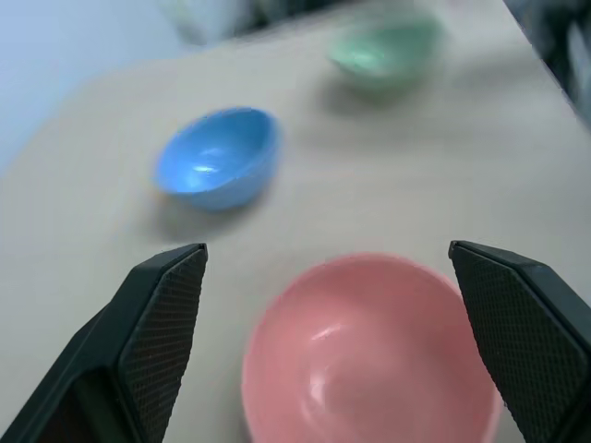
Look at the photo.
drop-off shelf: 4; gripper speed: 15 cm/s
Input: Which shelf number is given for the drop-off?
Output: Shelf 4
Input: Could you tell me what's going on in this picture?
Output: Two dark, textured gripper fingers reach toward a pink bowl on a pale surface, with a blue bowl and a blurry green bowl farther back.
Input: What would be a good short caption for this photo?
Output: A gripper hovers over colorful bowls on a pale tabletop.
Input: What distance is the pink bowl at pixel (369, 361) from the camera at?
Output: Approximately 238 millimeters
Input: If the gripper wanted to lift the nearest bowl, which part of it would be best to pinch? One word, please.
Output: Rim
